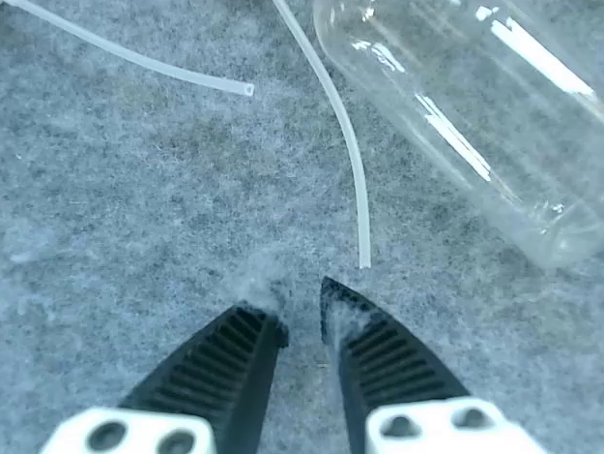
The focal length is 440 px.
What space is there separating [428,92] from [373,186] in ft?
0.108

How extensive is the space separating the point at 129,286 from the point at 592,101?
0.150 meters

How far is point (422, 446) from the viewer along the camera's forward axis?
72 millimetres

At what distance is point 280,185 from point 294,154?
0.010m

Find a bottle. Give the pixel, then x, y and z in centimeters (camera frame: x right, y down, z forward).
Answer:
(468,111), at (5.0, -3.4, 13.1)

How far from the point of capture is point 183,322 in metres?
0.134

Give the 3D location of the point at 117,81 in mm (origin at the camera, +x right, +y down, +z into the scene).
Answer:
(-59, -46, 140)

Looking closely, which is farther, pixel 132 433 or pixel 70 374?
pixel 70 374

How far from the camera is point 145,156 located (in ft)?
0.452

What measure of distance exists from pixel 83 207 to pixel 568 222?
0.147 m

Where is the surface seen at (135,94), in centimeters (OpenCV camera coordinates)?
(-5.3, -4.2, 13.9)

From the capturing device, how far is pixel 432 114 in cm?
13.2

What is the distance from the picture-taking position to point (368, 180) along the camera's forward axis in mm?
132

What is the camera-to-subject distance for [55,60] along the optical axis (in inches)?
5.59

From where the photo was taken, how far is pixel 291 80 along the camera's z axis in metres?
0.135

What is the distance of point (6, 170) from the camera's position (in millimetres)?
141

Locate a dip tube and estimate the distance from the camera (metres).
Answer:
(355, 159), 0.132 metres

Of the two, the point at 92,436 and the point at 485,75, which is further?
the point at 485,75

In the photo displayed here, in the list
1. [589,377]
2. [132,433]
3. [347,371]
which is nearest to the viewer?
[132,433]
